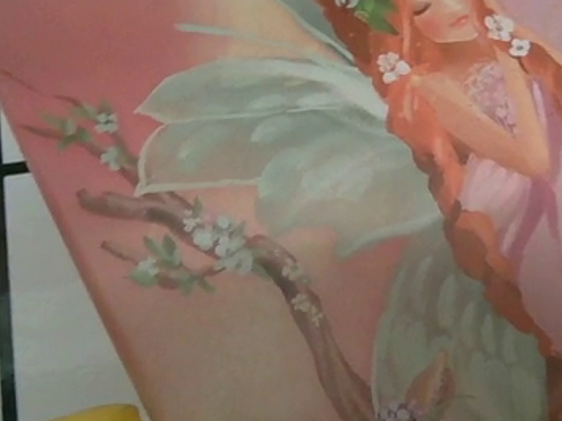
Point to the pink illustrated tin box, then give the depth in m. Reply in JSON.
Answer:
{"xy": [165, 299], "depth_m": 0.096}

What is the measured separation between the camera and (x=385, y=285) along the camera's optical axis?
96mm

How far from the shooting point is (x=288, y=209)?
0.329 ft

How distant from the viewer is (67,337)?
0.568 ft

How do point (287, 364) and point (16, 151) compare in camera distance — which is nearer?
point (287, 364)

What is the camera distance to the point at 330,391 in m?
0.092

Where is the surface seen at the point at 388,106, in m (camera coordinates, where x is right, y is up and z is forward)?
(0.019, 0.018, 0.106)

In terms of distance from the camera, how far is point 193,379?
0.303ft

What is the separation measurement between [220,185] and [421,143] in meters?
0.034

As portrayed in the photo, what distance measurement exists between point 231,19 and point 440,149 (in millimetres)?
43

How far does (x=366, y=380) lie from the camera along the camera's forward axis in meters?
0.092

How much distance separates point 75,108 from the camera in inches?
4.17

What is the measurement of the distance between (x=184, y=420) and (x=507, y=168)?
65 mm

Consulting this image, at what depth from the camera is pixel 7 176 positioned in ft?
0.615

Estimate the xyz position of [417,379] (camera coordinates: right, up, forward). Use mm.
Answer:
(20, -25, 92)

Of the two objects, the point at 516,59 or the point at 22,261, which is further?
the point at 22,261
